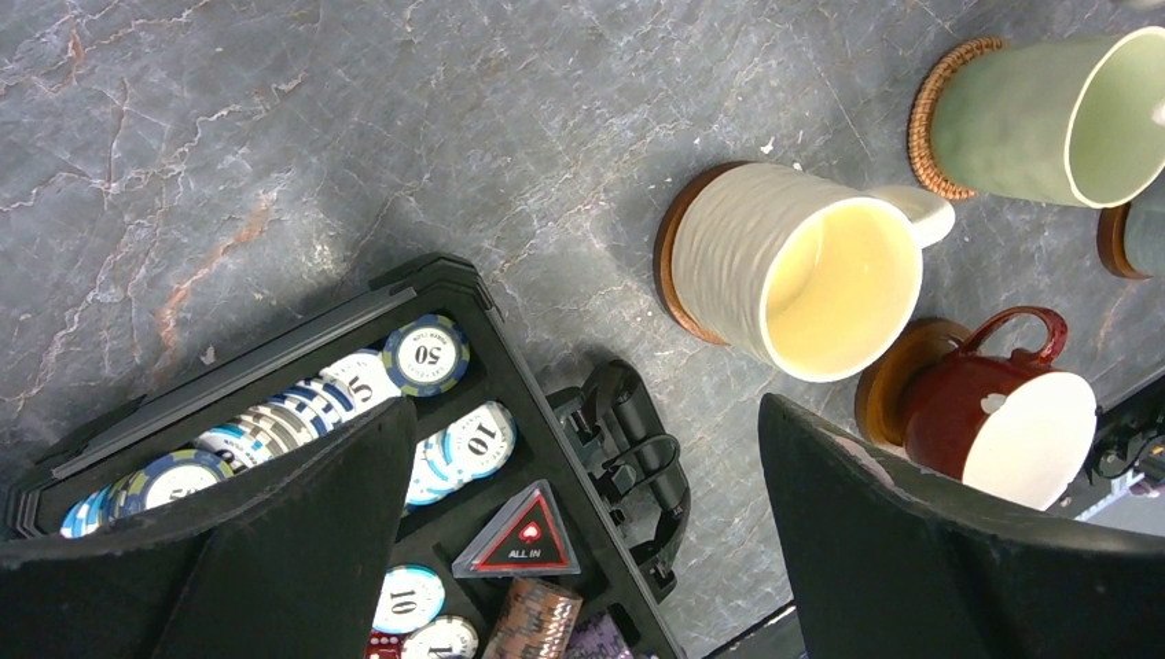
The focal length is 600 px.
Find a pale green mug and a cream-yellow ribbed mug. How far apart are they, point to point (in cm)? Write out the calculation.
Pale green mug: at (1050, 110), depth ≈ 29.4 cm
Cream-yellow ribbed mug: at (835, 308), depth ≈ 32.2 cm
Gap in the image plane ≈ 13.7 cm
Depth gap = 32.2 - 29.4 = 2.8 cm
Distance = √(gap in the image plane² + depth gap²) = √(13.7² + 2.8²) = 14.0 cm
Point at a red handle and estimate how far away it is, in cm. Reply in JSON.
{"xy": [1054, 321], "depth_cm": 35.3}
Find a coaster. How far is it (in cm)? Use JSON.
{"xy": [940, 74], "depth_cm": 36.0}
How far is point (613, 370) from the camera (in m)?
0.337
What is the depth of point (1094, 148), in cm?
33.5
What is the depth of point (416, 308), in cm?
25.8
